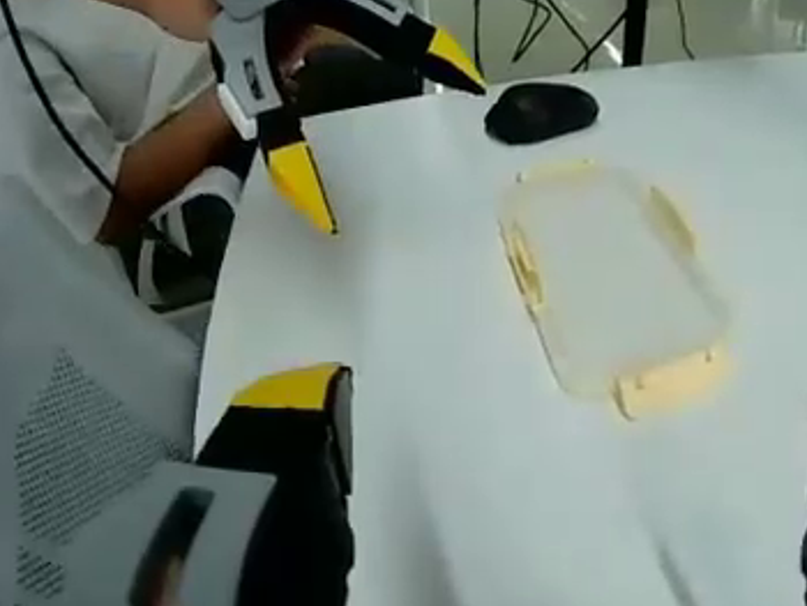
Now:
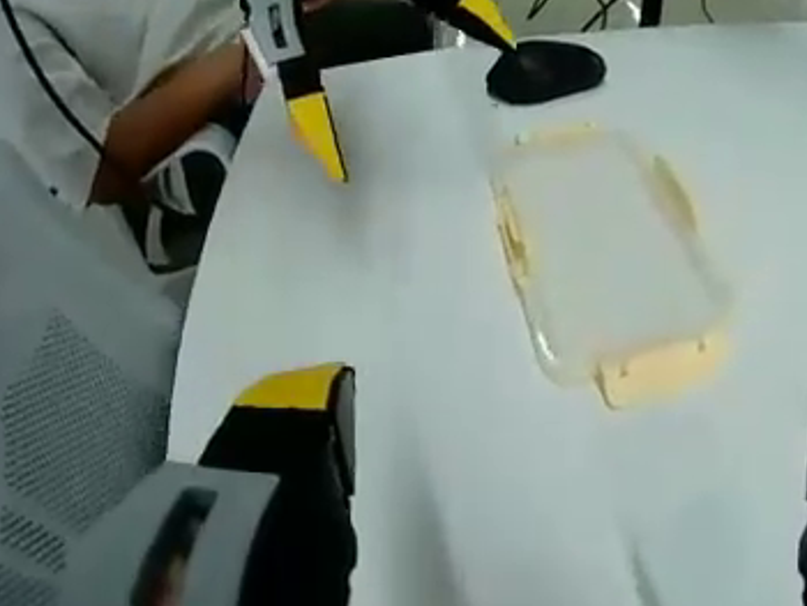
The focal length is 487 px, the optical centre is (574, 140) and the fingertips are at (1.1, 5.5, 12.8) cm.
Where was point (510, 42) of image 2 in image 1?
[487, 87]
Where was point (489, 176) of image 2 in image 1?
[495, 213]
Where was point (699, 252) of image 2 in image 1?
[698, 273]
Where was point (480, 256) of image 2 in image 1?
[490, 288]
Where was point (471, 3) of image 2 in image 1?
[442, 50]
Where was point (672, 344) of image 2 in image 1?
[682, 358]
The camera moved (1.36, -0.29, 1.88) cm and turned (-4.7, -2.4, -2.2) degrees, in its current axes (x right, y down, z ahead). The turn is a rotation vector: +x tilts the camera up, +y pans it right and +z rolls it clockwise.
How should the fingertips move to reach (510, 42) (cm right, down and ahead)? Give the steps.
Same point in image 1: (487, 87)
Lens distortion: small
Corrected for the turn = (487, 87) rotated by (4.7, 2.4, 2.2) degrees = (510, 44)
Parallax in y = 44 − 42 = 2 px, too small to triangulate
Depth ≈ 28.9 cm
Right of the camera ≈ -3.9 cm
Down from the camera ≈ -6.0 cm
Offset = (right, down, depth) − fingertips = (-3.9, -6.0, 28.9) − (1.1, 5.5, 12.8) = (-5.0, -11.5, 16.1) cm
Would closing now pinch that exact spot? no
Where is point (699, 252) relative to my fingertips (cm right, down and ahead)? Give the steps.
Same point in image 1: (698, 273)
Lens distortion: too large to triangulate
Depth ≈ 27.9 cm
Right of the camera ≈ 7.5 cm
Down from the camera ≈ 6.7 cm
Offset = (right, down, depth) − fingertips = (7.5, 6.7, 27.9) − (1.1, 5.5, 12.8) = (6.4, 1.2, 15.1) cm
Would closing now pinch that exact spot? no
